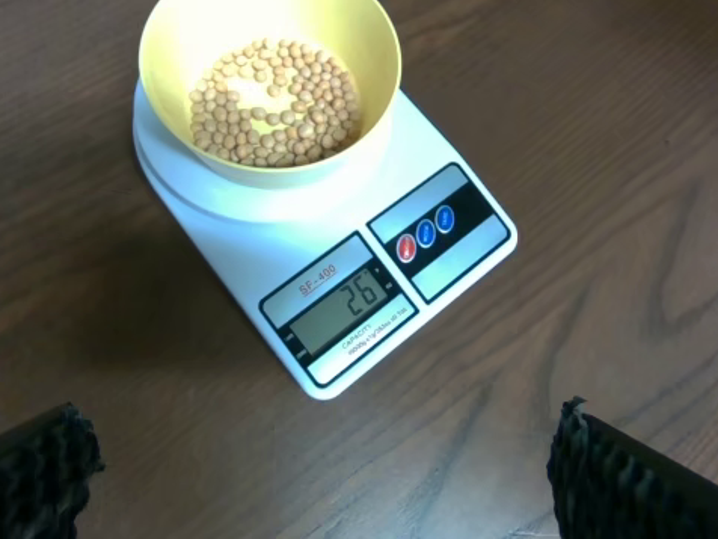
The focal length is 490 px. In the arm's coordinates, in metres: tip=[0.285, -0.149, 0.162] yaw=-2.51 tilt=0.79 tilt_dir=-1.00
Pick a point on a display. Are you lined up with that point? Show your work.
Display: at (359, 295)
Spot straight below the gripper: (304, 438)
Offset right in the image ≈ 0.027 m
Offset up in the image ≈ 0.073 m
Image right, in the arm's axes = (cos(yaw), sin(yaw)) = (cos(-2.51), sin(-2.51)) = (-0.807, -0.590)
Image up, in the arm's axes = (-sin(yaw), cos(yaw)) = (0.590, -0.807)
Move = offset right · image right + offset up · image up = 0.027 · (-0.807, -0.590) + 0.073 · (0.590, -0.807) = (0.021, -0.075) m
New position = tip + move = (0.285, -0.149) + (0.021, -0.075) = (0.306, -0.224) m
Distance to move = √(0.021² + (-0.075)²) = 0.078 m
Lined up (within 0.02 m)? 0.078 ≥ 0.02, so no
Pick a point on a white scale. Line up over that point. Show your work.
White scale: at (343, 254)
Spot straight below the gripper: (304, 438)
Offset right in the image ≈ 0.018 m
Offset up in the image ≈ 0.094 m
Image right, in the arm's axes = (cos(yaw), sin(yaw)) = (cos(-2.51), sin(-2.51)) = (-0.807, -0.590)
Image up, in the arm's axes = (-sin(yaw), cos(yaw)) = (0.590, -0.807)
Move = offset right · image right + offset up · image up = 0.018 · (-0.807, -0.590) + 0.094 · (0.590, -0.807) = (0.041, -0.086) m
New position = tip + move = (0.285, -0.149) + (0.041, -0.086) = (0.326, -0.235) m
Distance to move = √(0.041² + (-0.086)²) = 0.095 m
Lined up before moving (within 0.02 m)? 0.095 ≥ 0.02, so no
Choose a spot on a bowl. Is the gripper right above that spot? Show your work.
Bowl: at (201, 26)
Spot straight below the gripper: (304, 438)
Offset right in the image ≈ -0.059 m
Offset up in the image ≈ 0.198 m
Image right, in the arm's axes = (cos(yaw), sin(yaw)) = (cos(-2.51), sin(-2.51)) = (-0.807, -0.590)
Image up, in the arm's axes = (-sin(yaw), cos(yaw)) = (0.590, -0.807)
Move = offset right · image right + offset up · image up = -0.059 · (-0.807, -0.590) + 0.198 · (0.590, -0.807) = (0.164, -0.125) m
New position = tip + move = (0.285, -0.149) + (0.164, -0.125) = (0.449, -0.274) m
Distance to move = √(0.164² + (-0.125)²) = 0.206 m
Lined up (within 0.02 m)? 0.206 ≥ 0.02, so no
